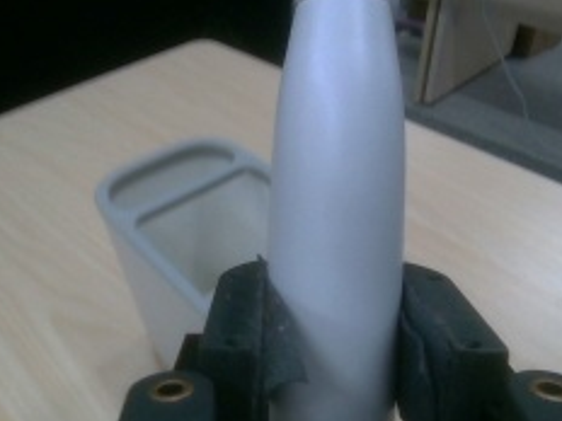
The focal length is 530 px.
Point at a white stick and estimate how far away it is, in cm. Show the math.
Location: (340, 134)
Opposite edges: (269, 268), (400, 269)
Span in pixels = √((400 - 269)² + (269 - 268)²) = 131 px
Actual span ≈ 2.2 cm
Distance = focal length · actual span / span in pixels = 530 · 2.2 / 131 = 8.9 cm
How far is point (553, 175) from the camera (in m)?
1.471
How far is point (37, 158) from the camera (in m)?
0.459
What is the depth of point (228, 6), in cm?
105.1
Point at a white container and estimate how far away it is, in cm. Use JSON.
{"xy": [182, 202], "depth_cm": 24.7}
